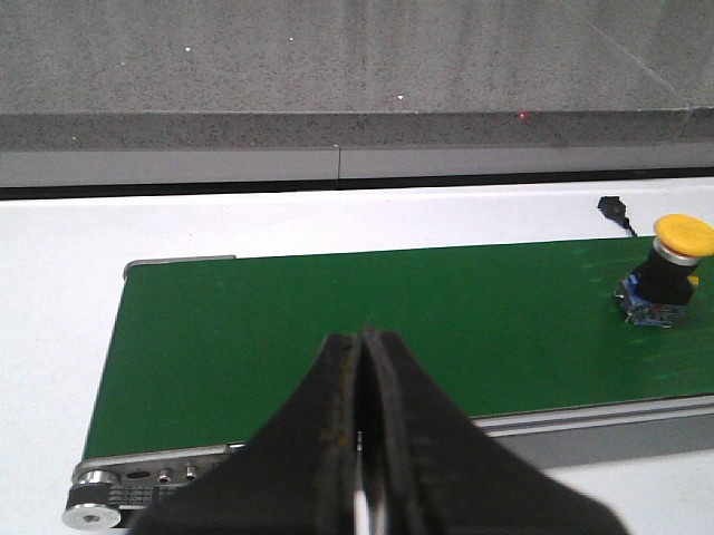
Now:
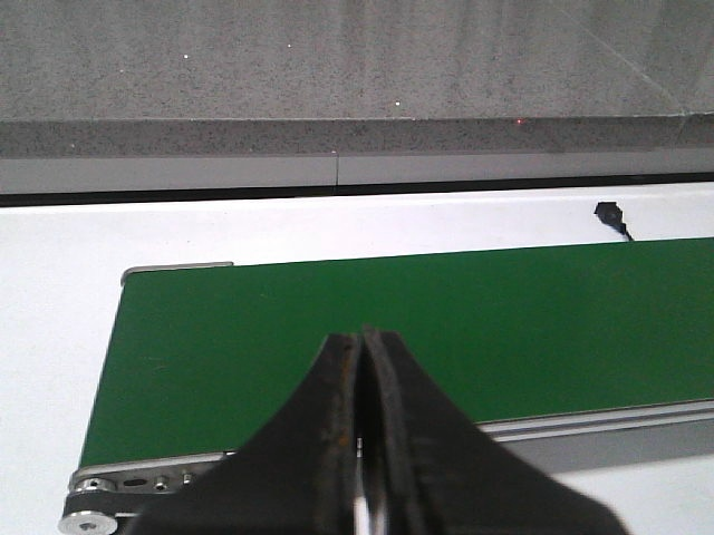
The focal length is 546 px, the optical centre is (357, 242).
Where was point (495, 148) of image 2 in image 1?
[498, 142]
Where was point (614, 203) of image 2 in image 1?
[617, 198]
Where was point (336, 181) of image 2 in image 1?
[338, 174]
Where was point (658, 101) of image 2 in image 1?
[662, 96]
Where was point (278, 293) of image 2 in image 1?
[280, 287]
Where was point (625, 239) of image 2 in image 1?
[628, 234]
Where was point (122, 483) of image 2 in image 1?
[125, 475]
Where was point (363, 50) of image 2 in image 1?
[365, 43]
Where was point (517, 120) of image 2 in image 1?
[520, 114]
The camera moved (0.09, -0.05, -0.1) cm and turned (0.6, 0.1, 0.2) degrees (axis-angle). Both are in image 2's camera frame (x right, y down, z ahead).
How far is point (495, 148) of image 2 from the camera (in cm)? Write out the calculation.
Same point in image 1: (498, 142)
Lens distortion: small
Without the rotation = (498, 142) rotated by (-0.6, -0.1, -0.2) degrees = (496, 147)
Disparity in x = 496 − 495 = 1 px, too small to triangulate
Estimated depth ≈ 58.9 cm
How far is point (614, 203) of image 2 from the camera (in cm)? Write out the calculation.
Same point in image 1: (617, 198)
Lens distortion: small
Without the rotation = (617, 198) rotated by (-0.6, -0.1, -0.2) degrees = (615, 203)
Disparity in x = 615 − 614 = 1 px, too small to triangulate
Estimated depth ≈ 60.1 cm
